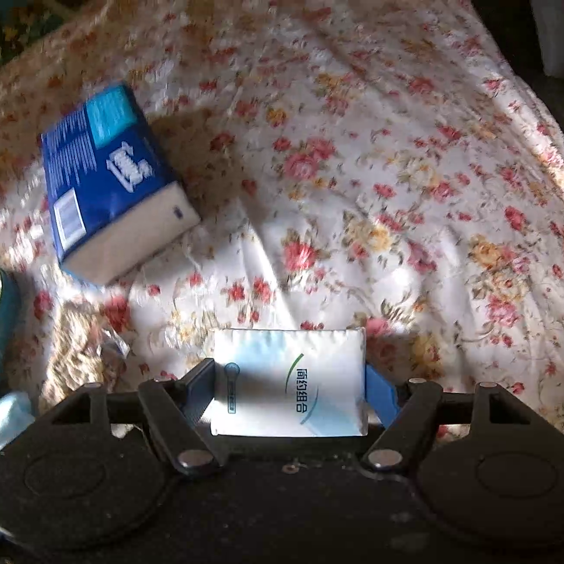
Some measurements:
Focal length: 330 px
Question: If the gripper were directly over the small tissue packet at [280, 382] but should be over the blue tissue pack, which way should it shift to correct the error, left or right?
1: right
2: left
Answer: 2

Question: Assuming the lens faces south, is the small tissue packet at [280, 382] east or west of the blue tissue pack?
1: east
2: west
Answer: 2

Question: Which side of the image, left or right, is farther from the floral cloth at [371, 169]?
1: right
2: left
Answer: 2

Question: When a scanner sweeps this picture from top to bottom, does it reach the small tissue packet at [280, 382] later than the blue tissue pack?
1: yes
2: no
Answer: 1

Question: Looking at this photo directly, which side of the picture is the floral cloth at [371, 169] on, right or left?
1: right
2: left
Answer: 1

